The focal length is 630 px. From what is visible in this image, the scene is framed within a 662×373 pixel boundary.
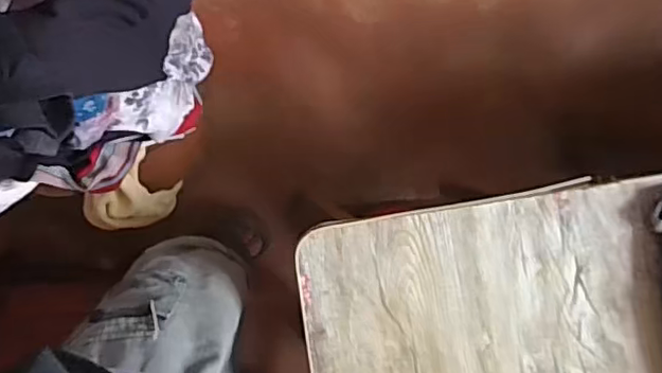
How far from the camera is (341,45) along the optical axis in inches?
51.84

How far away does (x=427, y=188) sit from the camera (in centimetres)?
127.4

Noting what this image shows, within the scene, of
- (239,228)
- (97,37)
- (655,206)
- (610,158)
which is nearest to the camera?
(97,37)

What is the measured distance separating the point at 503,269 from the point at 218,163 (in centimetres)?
68.5

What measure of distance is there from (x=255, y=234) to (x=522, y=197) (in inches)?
25.57

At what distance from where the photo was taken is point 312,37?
131.7 cm

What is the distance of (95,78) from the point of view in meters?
0.685

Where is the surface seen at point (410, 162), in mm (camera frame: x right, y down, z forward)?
(154, -51, 1290)

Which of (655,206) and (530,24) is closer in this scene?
(655,206)

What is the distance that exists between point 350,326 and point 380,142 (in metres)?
0.631

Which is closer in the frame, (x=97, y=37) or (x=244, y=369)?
(x=97, y=37)

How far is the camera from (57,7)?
2.017ft

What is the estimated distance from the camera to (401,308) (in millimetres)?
743

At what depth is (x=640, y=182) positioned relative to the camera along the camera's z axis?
0.770 meters

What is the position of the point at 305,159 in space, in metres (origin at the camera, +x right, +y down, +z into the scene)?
(-0.058, -0.059, 1.310)

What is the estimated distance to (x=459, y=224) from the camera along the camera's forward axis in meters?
0.744

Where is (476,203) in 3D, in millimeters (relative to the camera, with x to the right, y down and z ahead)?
(164, 18, 755)

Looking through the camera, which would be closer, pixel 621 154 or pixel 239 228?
pixel 239 228

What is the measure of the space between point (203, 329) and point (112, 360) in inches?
4.34

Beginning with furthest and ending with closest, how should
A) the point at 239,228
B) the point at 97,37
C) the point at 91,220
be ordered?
the point at 239,228, the point at 91,220, the point at 97,37

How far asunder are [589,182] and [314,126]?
0.649 metres

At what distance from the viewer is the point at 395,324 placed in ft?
2.438

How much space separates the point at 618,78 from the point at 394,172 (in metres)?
0.580
